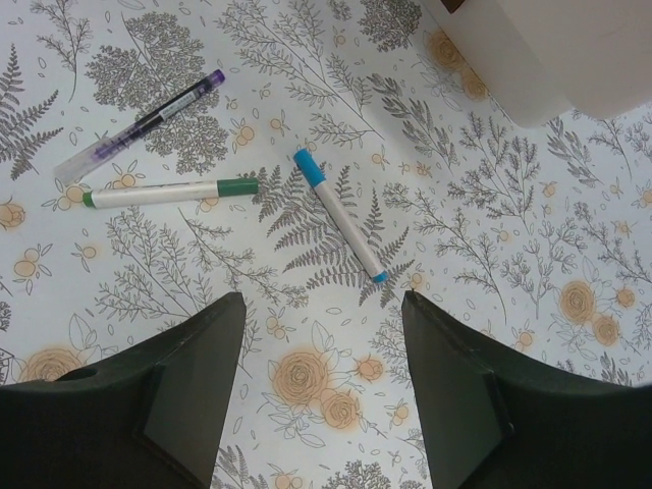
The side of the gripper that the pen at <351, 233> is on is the right.
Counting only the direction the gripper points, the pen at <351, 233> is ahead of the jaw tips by 13 cm.
